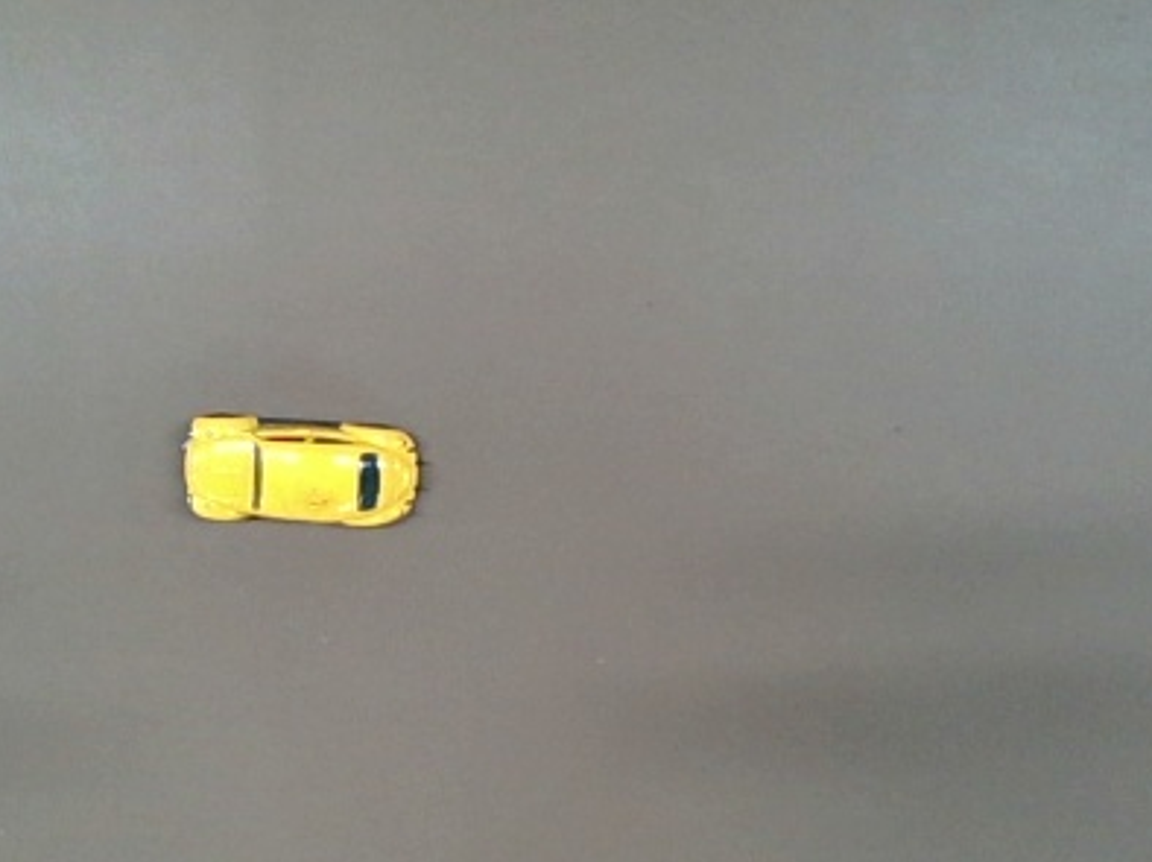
[request] From end to end, how long is the yellow car at <343, 474>?
[reply] 105 millimeters
[request] width of the yellow car at <343, 474>?
[reply] 43 millimeters
